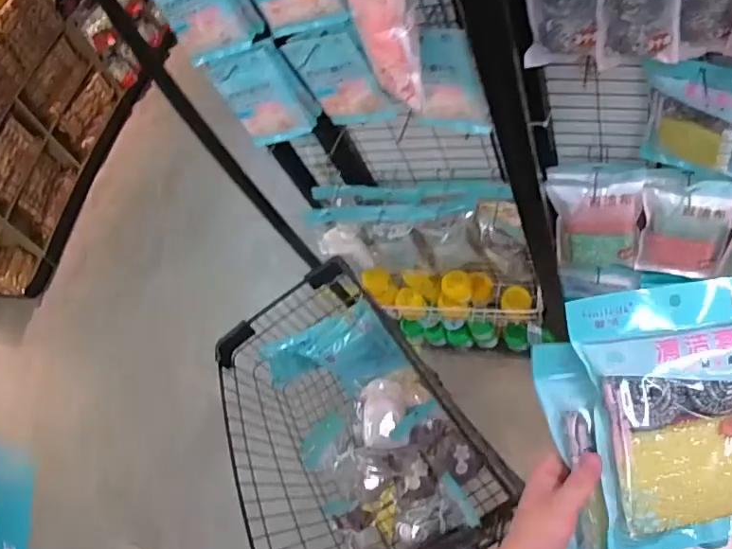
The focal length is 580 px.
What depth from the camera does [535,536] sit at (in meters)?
0.405

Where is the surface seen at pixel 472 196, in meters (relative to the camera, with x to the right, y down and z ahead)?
(0.191, -0.141, 1.037)

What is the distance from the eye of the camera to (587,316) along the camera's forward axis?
396mm

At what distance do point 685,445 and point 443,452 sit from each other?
0.740 metres

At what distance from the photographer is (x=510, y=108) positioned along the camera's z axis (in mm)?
672

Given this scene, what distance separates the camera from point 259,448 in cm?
106.8

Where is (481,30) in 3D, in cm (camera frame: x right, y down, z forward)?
(10.6, -25.9, 57.3)

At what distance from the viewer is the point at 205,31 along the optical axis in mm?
747

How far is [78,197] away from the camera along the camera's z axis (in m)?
3.092

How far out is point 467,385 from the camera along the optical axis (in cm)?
161.4

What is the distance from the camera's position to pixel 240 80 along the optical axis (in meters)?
0.822

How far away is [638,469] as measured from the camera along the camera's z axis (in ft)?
1.229

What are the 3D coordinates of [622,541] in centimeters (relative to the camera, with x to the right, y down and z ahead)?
(18.7, 21.2, 38.7)
